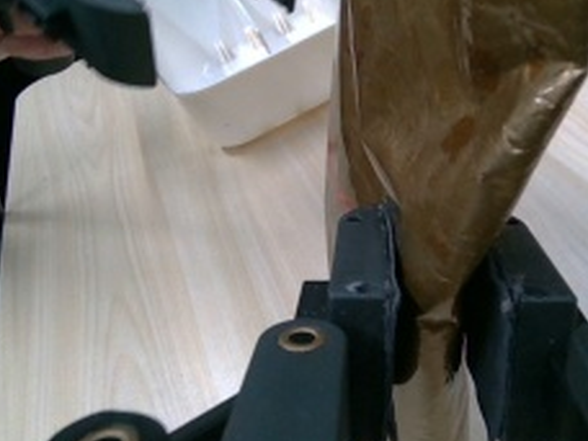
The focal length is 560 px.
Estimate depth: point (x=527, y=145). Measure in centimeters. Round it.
6 cm.
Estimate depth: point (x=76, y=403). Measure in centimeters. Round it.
26 cm.
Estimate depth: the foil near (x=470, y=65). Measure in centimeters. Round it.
7 cm.
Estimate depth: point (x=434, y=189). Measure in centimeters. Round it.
8 cm.
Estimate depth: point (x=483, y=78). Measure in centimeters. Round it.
7 cm.
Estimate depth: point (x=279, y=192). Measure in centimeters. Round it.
31 cm.
